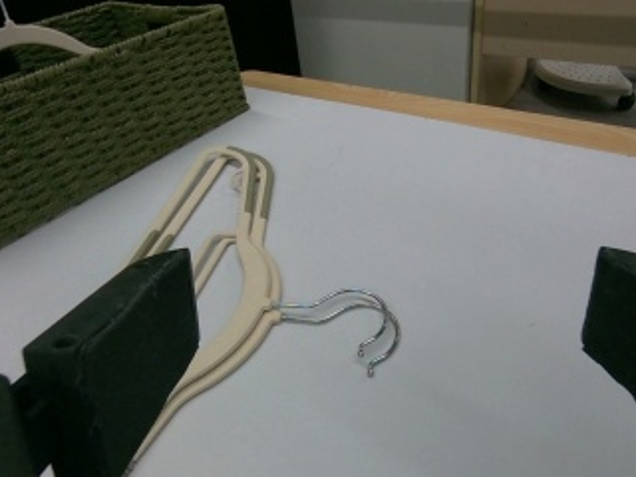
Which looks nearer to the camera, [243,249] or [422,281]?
[422,281]

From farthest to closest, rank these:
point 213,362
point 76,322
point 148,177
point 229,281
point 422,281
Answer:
point 148,177
point 229,281
point 422,281
point 213,362
point 76,322

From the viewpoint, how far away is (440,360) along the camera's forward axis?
240mm

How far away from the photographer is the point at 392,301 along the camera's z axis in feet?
0.92

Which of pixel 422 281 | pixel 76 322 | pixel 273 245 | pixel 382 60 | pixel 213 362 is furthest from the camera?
pixel 382 60

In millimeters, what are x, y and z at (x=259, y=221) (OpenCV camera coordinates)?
(-48, -14, 368)

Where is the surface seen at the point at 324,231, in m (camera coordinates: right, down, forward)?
(0.006, -0.006, 0.346)

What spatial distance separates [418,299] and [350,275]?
0.169ft

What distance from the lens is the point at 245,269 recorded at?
31.9 cm

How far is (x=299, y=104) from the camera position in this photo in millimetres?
551

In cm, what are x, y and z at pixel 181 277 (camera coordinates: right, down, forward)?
(-2.7, 0.8, 8.8)

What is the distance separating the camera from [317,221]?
35.8cm

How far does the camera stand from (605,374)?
215 mm

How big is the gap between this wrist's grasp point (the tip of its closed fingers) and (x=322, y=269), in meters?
0.20

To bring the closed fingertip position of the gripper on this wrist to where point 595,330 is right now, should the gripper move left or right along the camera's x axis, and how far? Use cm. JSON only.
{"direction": "right", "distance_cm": 4.2}

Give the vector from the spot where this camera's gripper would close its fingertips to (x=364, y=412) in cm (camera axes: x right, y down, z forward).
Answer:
(0.7, 8.3, 11.3)

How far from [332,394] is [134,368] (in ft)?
0.59

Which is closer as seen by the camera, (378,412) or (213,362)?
(378,412)

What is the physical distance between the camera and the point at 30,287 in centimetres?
35.3

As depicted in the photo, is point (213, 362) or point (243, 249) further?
point (243, 249)

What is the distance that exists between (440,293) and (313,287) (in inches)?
3.40

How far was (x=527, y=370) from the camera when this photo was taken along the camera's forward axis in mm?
225

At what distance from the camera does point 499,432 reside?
0.20m

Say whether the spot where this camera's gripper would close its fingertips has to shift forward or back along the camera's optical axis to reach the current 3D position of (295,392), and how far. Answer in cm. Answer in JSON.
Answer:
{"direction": "forward", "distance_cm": 13.0}

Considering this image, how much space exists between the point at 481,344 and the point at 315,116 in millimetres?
356

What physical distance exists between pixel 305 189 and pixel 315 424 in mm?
224

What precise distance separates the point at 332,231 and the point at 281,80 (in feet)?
1.30
